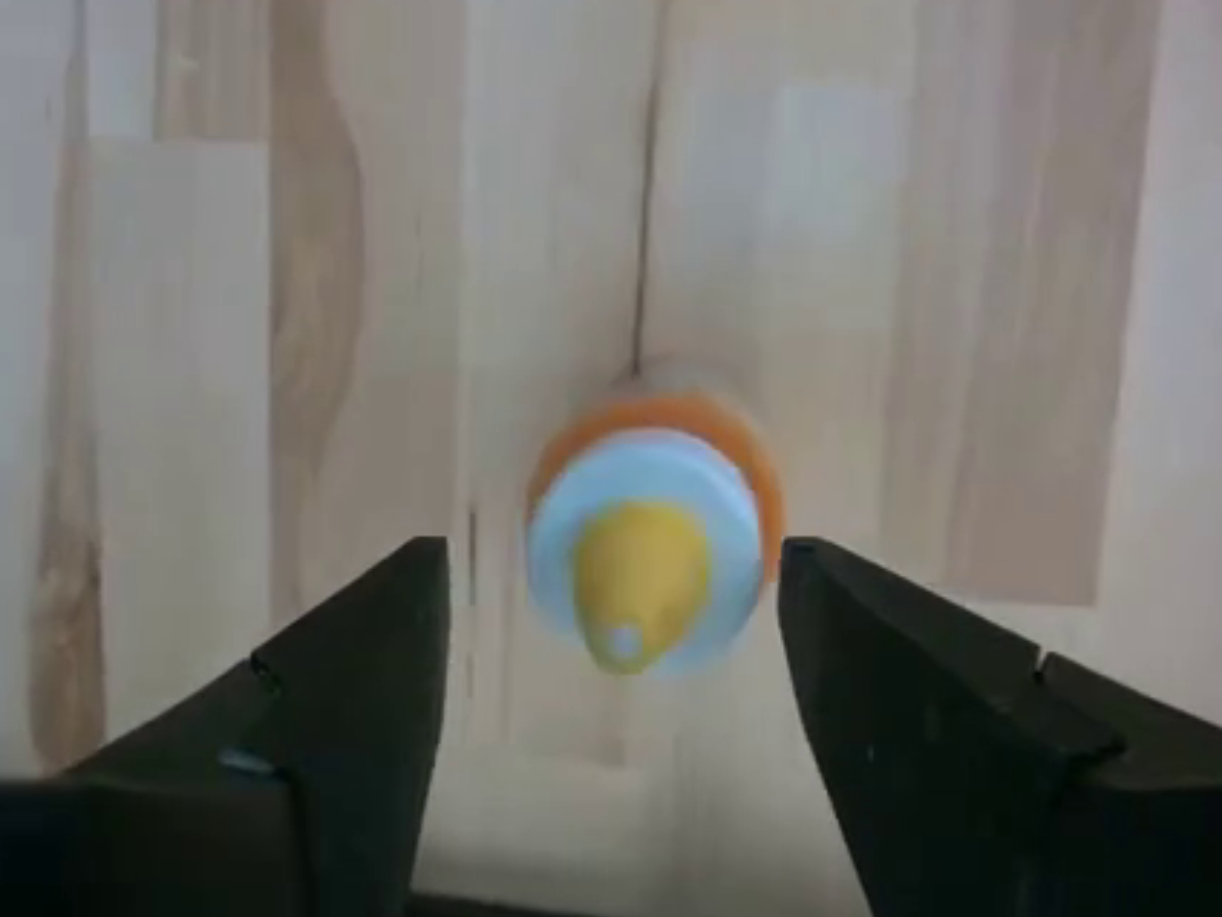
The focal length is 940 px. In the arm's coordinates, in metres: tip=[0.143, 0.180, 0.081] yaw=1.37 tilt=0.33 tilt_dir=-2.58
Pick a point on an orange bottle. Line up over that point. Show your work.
Orange bottle: at (644, 555)
Spot straight below the gripper: (636, 587)
Offset right in the image ≈ 0.002 m
Offset up in the image ≈ 0.007 m
Image right, in the arm's axes = (cos(yaw), sin(yaw)) = (cos(1.37), sin(1.37)) = (0.199, 0.980)
Image up, in the arm's axes = (-sin(yaw), cos(yaw)) = (-0.980, 0.199)
Move = offset right × image right + offset up × image up = 0.002 × (0.199, 0.980) + 0.007 × (-0.980, 0.199) = (-0.006, 0.003) m
Goal = tip + move = (0.143, 0.180) + (-0.006, 0.003) = (0.137, 0.183) m
Length of the move = √((-0.006)² + 0.003²) = 0.007 m
Lined up before moving (within 0.02 m)? 0.007 < 0.02, so yes
